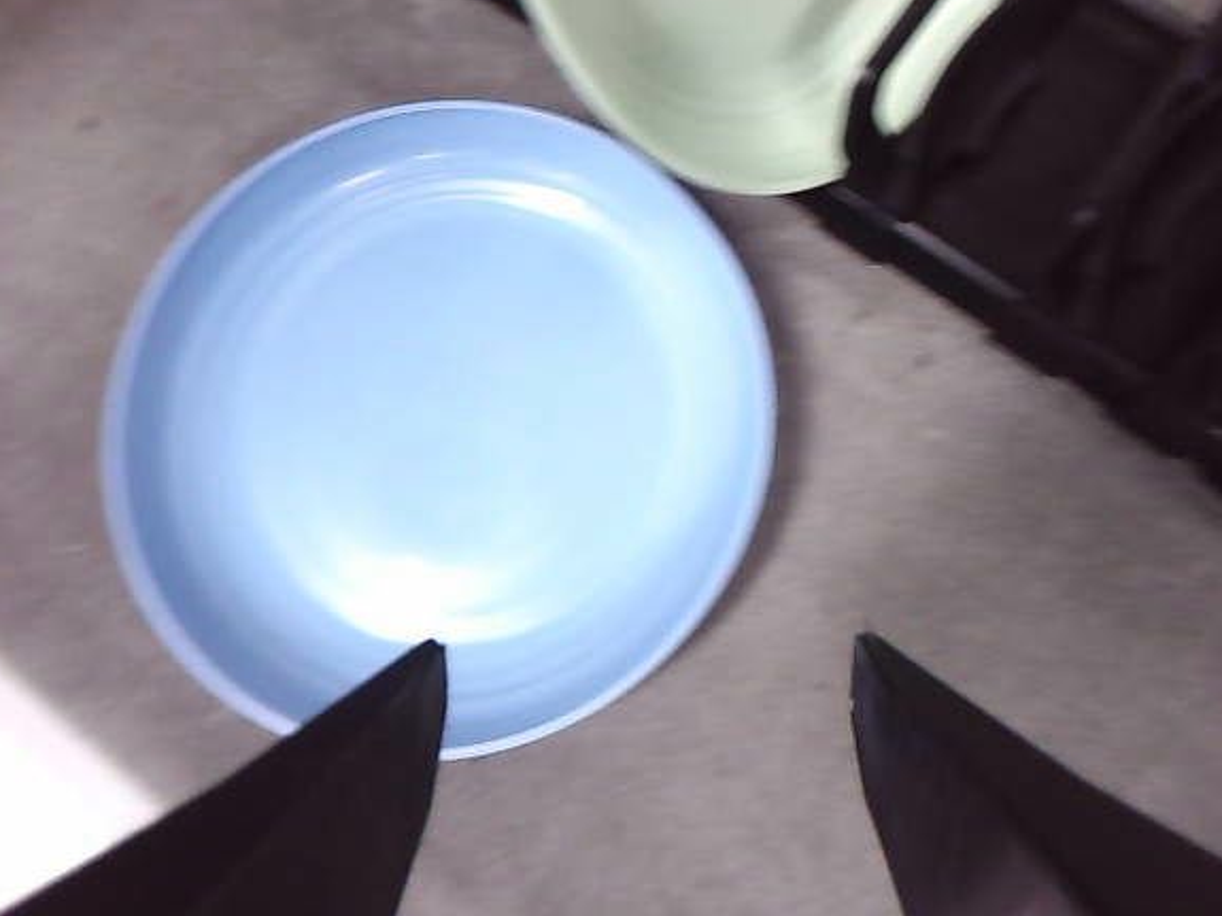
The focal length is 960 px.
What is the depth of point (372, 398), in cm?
31.4
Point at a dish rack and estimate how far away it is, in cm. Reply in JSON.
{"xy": [1138, 251], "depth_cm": 28.9}
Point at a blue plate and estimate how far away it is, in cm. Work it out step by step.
Pixel: (438, 421)
Edge pixels: (111, 372), (769, 479)
Apparent size = √((769 - 111)² + (479 - 372)²) = 667 px
Real size ≈ 20.5 cm
Depth = focal length · real size / apparent size = 960 · 20.5 / 667 = 29.5 cm
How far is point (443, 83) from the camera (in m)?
0.336
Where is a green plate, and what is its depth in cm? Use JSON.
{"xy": [734, 41], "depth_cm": 28.2}
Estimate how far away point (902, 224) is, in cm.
29.5
